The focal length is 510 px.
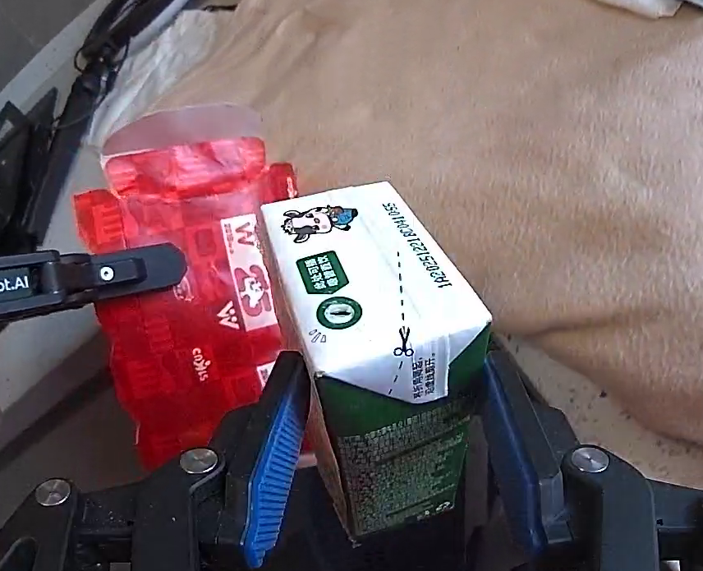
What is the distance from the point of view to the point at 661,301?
143 millimetres

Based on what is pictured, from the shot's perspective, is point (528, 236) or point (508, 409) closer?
point (508, 409)

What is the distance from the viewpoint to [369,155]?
0.242 meters

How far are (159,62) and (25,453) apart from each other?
374mm

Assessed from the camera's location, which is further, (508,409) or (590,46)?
(590,46)

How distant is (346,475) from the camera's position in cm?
12.5

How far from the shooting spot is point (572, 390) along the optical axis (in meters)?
0.173

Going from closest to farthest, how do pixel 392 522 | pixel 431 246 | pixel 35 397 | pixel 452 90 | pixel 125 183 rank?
pixel 431 246 < pixel 392 522 < pixel 125 183 < pixel 452 90 < pixel 35 397

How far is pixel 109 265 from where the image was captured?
182mm

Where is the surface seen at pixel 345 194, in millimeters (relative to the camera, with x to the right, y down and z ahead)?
(-2, -25, 137)

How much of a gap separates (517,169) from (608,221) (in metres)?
0.047

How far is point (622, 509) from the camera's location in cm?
6.2

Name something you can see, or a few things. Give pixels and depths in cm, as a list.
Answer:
- green-and-white milk carton [379,311]: 10.5 cm
- beige towel [650,147]: 16.9 cm

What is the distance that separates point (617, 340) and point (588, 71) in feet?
0.447

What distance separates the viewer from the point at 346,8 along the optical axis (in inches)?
12.77

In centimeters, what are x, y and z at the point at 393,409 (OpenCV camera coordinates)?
(0.9, 2.7, 10.9)

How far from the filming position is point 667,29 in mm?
195

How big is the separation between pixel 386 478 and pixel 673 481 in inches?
4.10
